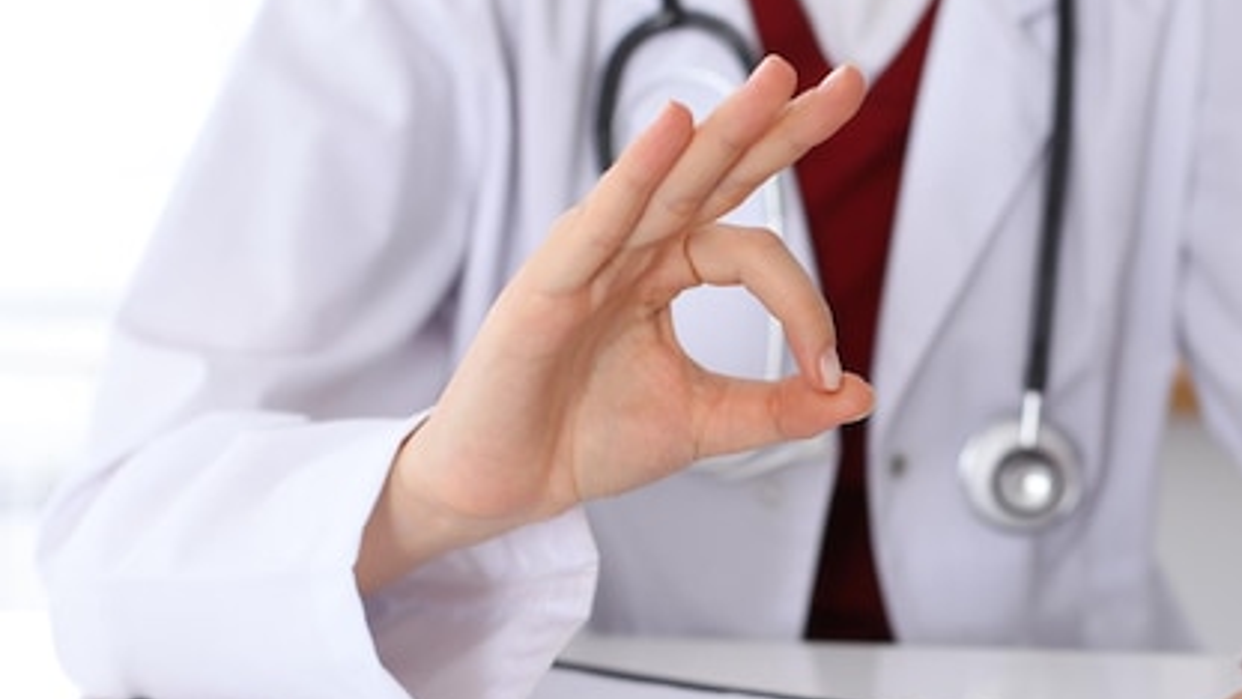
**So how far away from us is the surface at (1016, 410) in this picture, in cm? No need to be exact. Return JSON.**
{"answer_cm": 124}

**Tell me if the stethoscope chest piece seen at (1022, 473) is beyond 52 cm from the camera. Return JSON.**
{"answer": true}

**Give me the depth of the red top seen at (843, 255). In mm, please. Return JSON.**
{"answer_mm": 1241}

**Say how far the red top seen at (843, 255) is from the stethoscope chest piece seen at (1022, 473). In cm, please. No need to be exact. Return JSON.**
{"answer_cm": 10}

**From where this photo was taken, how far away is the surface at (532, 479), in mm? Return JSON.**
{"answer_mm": 963}

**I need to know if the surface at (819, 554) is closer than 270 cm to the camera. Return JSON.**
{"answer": true}

